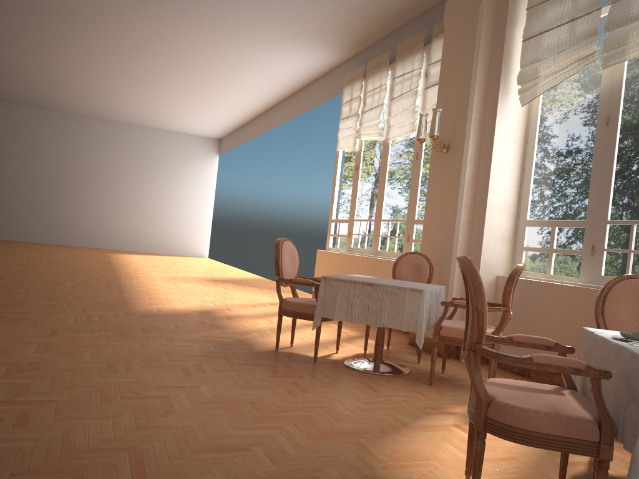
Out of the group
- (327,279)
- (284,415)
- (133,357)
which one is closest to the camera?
(284,415)

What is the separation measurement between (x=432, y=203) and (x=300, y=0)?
3538 mm

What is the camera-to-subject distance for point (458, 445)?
8.93 ft

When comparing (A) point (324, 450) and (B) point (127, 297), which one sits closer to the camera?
(A) point (324, 450)

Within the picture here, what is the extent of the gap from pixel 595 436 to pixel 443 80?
425 centimetres

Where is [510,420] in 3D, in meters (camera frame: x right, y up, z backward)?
(0.66, -0.60, -1.91)

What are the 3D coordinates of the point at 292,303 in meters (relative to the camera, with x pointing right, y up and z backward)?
(-0.21, -0.45, -4.37)

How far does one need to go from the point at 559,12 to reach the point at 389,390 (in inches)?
131

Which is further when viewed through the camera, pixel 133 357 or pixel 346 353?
pixel 346 353

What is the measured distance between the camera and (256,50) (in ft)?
30.3

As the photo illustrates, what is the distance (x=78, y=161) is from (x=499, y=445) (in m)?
16.8

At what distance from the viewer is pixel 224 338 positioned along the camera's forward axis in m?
4.83

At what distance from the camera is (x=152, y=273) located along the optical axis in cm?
1046

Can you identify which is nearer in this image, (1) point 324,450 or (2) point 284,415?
(1) point 324,450

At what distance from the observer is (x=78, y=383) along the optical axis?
3062mm

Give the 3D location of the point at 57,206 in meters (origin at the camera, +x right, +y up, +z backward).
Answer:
(-7.96, 1.22, -16.78)

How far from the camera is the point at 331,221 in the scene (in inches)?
352

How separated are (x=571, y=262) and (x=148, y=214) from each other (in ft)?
50.5

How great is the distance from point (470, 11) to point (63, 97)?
12605mm

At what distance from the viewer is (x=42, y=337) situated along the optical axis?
161 inches

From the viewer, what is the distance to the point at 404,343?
18.3 feet

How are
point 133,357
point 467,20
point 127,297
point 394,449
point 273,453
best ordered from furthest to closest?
1. point 127,297
2. point 467,20
3. point 133,357
4. point 394,449
5. point 273,453

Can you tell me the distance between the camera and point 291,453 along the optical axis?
240cm
